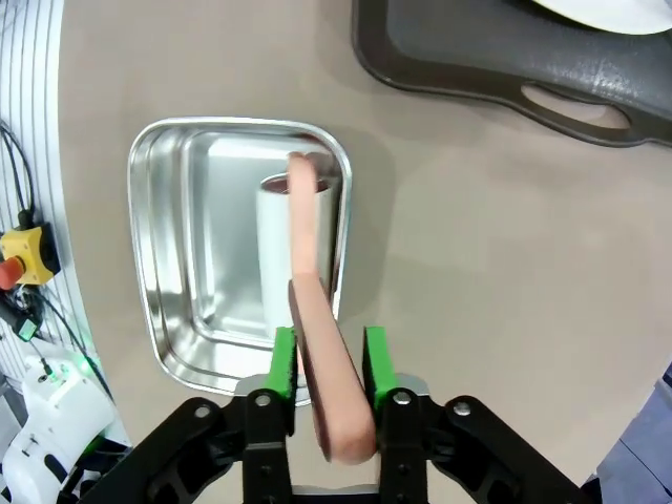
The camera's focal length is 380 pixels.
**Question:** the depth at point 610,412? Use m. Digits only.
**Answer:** 0.307

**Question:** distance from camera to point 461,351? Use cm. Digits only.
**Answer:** 28.6

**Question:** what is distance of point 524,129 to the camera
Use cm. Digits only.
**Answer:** 21.4

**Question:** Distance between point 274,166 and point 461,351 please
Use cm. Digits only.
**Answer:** 19.9

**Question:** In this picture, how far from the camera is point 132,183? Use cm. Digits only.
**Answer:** 19.2

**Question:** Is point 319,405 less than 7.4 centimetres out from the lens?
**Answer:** nope

